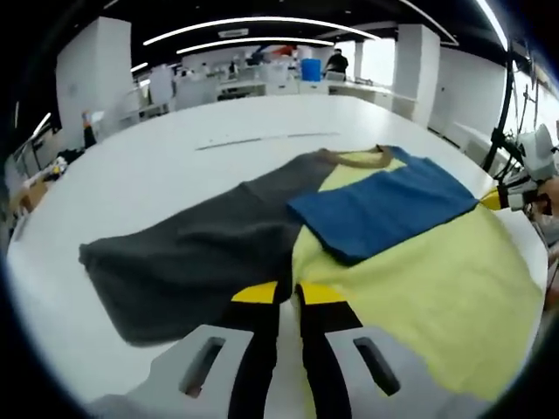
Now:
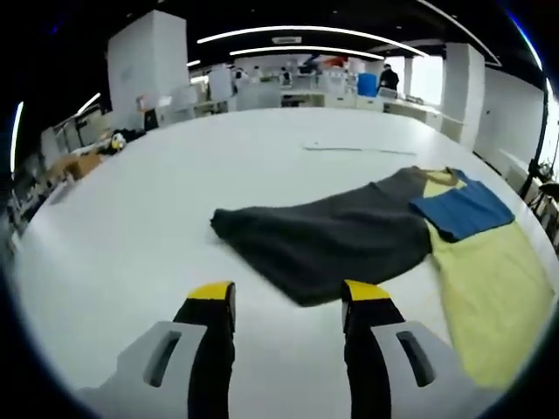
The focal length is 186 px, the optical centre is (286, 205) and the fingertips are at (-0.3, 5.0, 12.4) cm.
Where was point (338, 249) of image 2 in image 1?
[162, 286]
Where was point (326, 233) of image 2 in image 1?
[153, 266]
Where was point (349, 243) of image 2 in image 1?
[175, 280]
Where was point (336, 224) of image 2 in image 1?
[170, 253]
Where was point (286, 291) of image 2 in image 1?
[123, 329]
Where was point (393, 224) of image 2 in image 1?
[247, 245]
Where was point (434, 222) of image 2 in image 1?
[318, 233]
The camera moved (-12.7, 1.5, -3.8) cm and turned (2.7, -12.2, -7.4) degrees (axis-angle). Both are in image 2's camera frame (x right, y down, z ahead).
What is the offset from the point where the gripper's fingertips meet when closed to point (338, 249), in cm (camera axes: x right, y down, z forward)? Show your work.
In image 1: (162, 286)
Lens distortion: too large to triangulate
Depth ~ 16.4 cm
Right of the camera ~ 4.8 cm
Down from the camera ~ 4.0 cm
From the fingertips = (right, down, depth) - fingertips = (4.8, 4.0, 16.4) - (-0.3, 5.0, 12.4) = (5.1, -1.0, 4.0) cm
Would closing now pinch that exact spot? no
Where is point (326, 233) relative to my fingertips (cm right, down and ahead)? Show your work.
In image 1: (153, 266)
Lens distortion: too large to triangulate
Depth ~ 17.4 cm
Right of the camera = (x - centre x) * depth / focal length = (326 - 286) * 17.4 / 186 = 3.7 cm
Down from the camera = (y - centre y) * depth / focal length = (233 - 205) * 17.4 / 186 = 2.6 cm
From the fingertips = (right, down, depth) - fingertips = (3.7, 2.6, 17.4) - (-0.3, 5.0, 12.4) = (4.0, -2.4, 5.0) cm
Would closing now pinch that exact spot? no
